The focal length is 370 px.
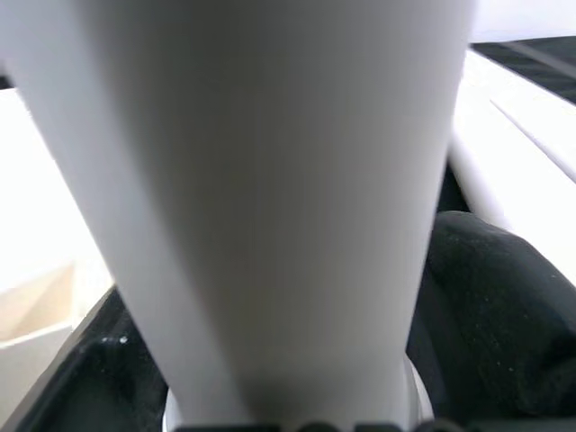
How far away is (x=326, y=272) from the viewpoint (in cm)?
5.3

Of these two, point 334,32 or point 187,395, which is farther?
point 187,395

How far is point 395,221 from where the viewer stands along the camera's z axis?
0.173ft

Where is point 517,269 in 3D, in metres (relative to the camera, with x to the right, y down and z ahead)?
(0.038, 0.010, 0.061)

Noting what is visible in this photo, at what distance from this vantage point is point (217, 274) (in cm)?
5.3

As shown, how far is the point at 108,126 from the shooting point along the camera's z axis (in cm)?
4.3

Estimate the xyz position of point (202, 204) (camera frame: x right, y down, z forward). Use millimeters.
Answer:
(-11, -1, 47)

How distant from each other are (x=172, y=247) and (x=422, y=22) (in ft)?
0.137

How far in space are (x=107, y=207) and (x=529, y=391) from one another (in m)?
0.070

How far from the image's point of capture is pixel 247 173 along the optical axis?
45 millimetres

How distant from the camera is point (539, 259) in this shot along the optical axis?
0.063 meters

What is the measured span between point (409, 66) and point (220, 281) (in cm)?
3.8

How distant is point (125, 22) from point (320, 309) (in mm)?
45

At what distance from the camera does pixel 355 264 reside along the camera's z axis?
0.177 feet

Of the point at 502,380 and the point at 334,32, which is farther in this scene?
the point at 502,380

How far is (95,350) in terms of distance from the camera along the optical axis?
60 mm

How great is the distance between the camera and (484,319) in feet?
0.206

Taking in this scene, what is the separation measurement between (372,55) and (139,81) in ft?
0.084

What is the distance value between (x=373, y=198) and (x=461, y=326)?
36mm

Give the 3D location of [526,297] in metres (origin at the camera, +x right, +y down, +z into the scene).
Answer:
(0.038, 0.014, 0.058)
